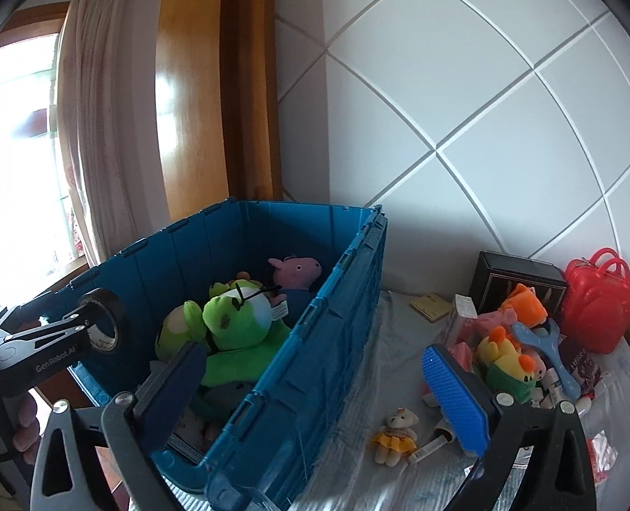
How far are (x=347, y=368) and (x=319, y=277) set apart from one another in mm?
371

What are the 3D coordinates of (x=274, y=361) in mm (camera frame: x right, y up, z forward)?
(-29, -78, 179)

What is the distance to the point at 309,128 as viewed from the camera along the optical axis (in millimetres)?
703

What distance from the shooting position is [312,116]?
0.685 meters

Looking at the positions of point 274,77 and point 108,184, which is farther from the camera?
point 108,184

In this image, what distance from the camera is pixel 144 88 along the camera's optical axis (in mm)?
871

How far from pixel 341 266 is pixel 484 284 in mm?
488

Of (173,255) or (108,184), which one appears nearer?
(173,255)

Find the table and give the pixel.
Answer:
(355,483)

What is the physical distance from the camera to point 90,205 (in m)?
0.823

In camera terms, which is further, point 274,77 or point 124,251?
point 274,77

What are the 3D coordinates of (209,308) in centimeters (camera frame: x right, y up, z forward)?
(-14.5, -7.2, 33.3)

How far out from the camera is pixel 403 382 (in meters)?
0.482

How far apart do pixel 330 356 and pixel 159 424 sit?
173 mm

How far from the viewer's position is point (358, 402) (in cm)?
45.0

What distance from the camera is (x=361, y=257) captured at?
1.174 ft

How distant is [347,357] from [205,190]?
2.177 feet

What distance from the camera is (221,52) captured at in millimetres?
535
